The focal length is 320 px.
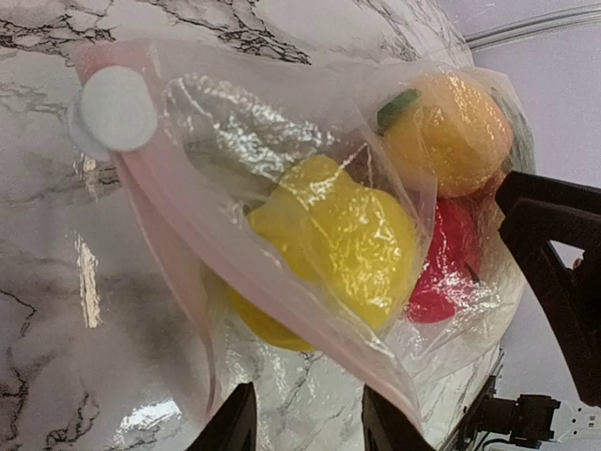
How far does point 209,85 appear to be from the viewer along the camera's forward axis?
0.416 ft

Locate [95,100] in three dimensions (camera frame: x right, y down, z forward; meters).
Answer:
(-0.071, -0.045, 0.085)

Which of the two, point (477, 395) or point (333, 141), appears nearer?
point (333, 141)

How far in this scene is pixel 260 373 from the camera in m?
0.141

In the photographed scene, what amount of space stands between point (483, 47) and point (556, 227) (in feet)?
2.513

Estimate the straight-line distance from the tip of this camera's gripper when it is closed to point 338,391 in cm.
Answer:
10.0

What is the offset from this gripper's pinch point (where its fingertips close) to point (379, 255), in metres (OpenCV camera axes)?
(0.024, -0.045, 0.012)

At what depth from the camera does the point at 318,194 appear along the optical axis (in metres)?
0.108

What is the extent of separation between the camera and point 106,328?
3.72 inches

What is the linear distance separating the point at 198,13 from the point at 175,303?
0.447ft

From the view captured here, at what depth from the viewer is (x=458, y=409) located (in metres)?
0.360

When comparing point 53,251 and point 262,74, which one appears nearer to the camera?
point 53,251

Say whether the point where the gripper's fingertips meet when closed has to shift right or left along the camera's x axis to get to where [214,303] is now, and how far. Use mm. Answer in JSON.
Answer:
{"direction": "left", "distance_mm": 40}

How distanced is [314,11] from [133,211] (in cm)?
18.3

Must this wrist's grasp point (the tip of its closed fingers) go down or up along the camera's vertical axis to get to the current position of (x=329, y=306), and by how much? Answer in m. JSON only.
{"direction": "up", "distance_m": 0.030}

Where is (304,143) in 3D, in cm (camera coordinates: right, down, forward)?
(-0.1, -4.7, 16.3)

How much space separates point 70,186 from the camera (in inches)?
3.48

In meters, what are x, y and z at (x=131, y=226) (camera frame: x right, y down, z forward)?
(-0.064, -0.002, 0.105)

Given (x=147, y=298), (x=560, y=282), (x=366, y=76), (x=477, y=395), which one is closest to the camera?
(x=560, y=282)

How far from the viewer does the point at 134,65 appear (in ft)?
0.337

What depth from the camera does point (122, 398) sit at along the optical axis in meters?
0.094

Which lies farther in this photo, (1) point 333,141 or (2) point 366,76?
(2) point 366,76

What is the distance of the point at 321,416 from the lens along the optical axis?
16.8 cm

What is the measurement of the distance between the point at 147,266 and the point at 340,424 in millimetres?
156

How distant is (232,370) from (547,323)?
0.694 m

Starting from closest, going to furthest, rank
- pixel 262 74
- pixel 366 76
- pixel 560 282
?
pixel 560 282, pixel 262 74, pixel 366 76
